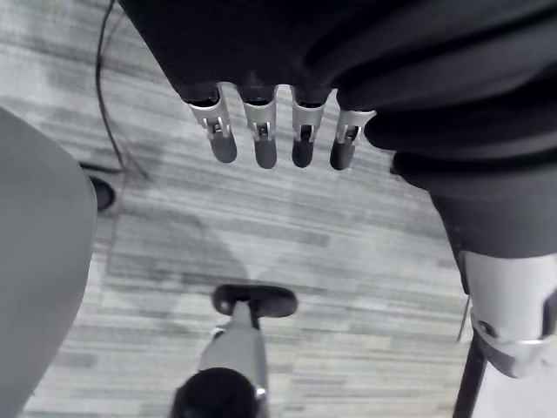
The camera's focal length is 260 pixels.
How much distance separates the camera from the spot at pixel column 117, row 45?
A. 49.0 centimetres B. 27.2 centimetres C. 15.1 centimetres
A
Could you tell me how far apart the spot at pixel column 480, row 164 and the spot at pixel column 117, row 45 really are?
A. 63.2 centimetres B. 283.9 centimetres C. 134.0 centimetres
A
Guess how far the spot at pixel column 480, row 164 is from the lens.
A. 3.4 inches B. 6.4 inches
A
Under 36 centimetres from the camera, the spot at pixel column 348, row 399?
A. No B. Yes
A
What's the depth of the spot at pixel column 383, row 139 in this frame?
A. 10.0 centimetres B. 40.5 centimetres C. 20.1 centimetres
A
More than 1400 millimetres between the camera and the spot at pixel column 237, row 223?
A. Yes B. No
B
